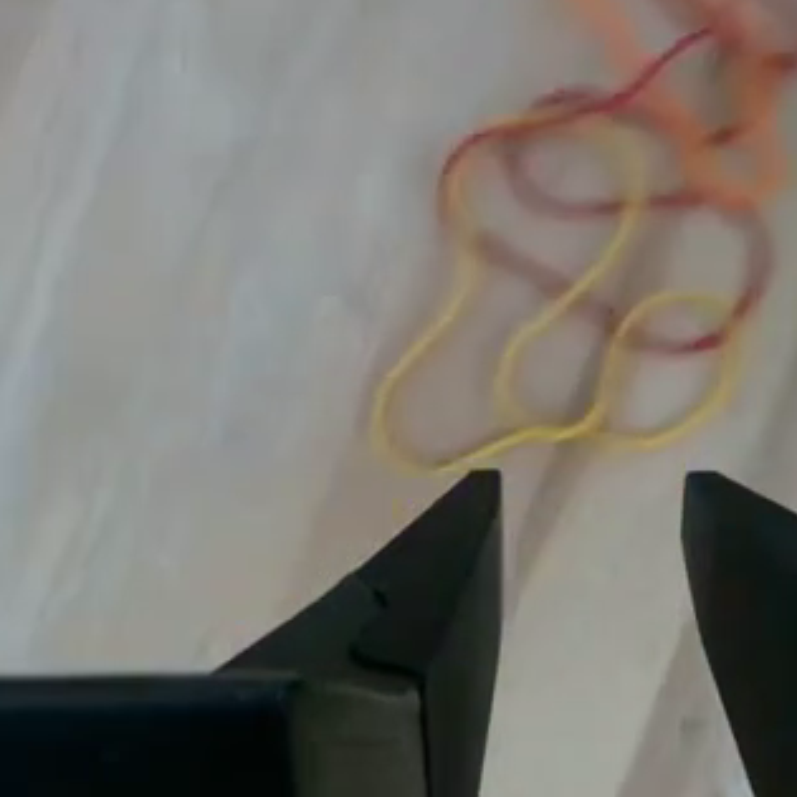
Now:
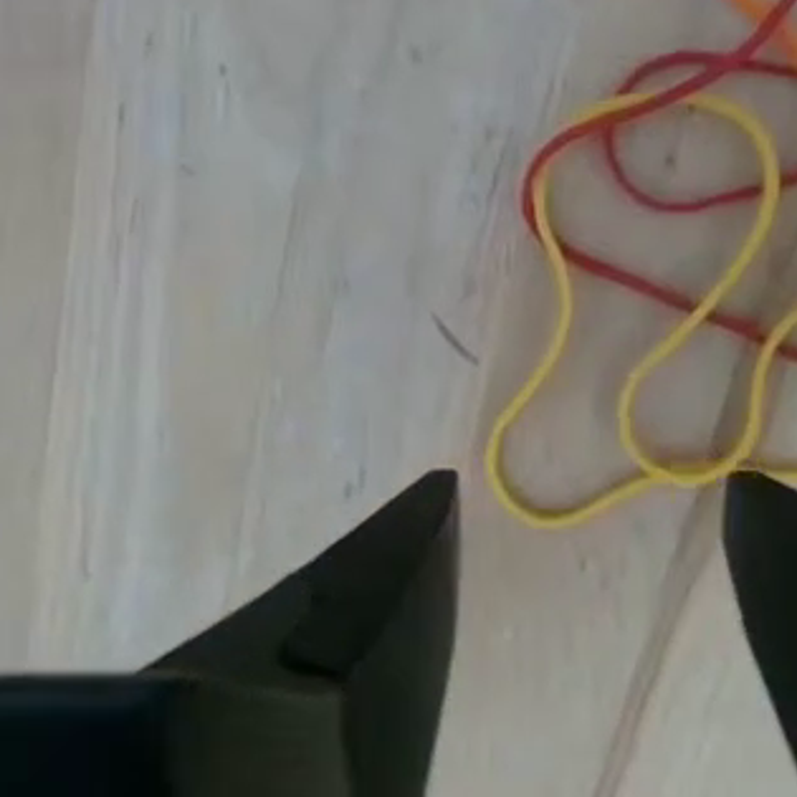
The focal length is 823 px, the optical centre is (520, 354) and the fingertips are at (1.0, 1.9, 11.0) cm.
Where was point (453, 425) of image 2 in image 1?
[346, 376]
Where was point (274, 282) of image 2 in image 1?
[194, 226]
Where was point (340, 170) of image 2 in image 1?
[279, 137]
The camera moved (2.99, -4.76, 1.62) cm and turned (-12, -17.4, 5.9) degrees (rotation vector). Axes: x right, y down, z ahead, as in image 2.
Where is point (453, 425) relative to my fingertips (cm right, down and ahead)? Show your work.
Same point in image 1: (346, 376)
Lens distortion: small
Without the rotation = (346, 376) rotated by (12, 17.4, -5.9) degrees = (593, 207)
Shift in y = 207 - 425 = -218 px
Pixels from centre = 207 - 354 = -147 px
Depth = (focal length * move down - pixels from centre * move ahead) / shift = (823 * (-4.76) - (-147) * 1.62) / (-218) = (-3917.48 - (-238.14)) / (-218) = -3679.34 / (-218) = 16.9 cm
Right of the camera = (x - centre x) * depth / focal length = (453 - 520) * 16.9 / 823 = -1.4 cm
Down from the camera = (y - centre y) * depth / focal length = (425 - 354) * 16.9 / 823 = 1.5 cm
From the fingertips = (right, down, depth) - fingertips = (-1.4, 1.5, 16.9) - (1.0, 1.9, 11.0) = (-2.4, -0.4, 5.9) cm
Between the fingers? no
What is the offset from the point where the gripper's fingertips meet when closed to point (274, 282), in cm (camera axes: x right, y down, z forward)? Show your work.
Same point in image 1: (194, 226)
Lens distortion: small
Without the rotation = (194, 226) rotated by (12, 17.4, -5.9) degrees = (431, 78)
Shift in y = 78 - 282 = -204 px
Pixels from centre = 78 - 354 = -276 px
Depth = (focal length * move down - pixels from centre * move ahead) / shift = (823 * (-4.76) - (-276) * 1.62) / (-204) = (-3917.48 - (-447.12)) / (-204) = -3470.36 / (-204) = 17.0 cm
Right of the camera = (x - centre x) * depth / focal length = (274 - 520) * 17.0 / 823 = -5.1 cm
Down from the camera = (y - centre y) * depth / focal length = (282 - 354) * 17.0 / 823 = -1.5 cm
From the fingertips = (right, down, depth) - fingertips = (-5.1, -1.5, 17.0) - (1.0, 1.9, 11.0) = (-6.1, -3.4, 6.0) cm
Between the fingers? no
